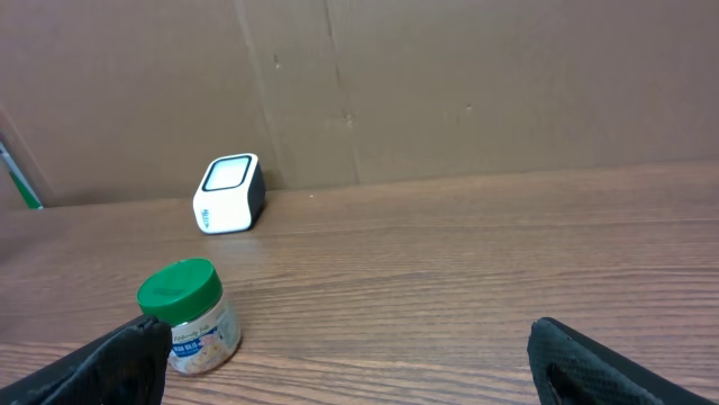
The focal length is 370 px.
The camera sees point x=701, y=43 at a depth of 0.46 m.
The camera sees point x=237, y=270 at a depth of 0.47 m.
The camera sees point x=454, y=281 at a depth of 0.38 m.
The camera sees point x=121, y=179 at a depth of 0.79 m.
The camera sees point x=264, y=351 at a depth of 0.34 m.
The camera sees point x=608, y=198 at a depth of 0.47 m.
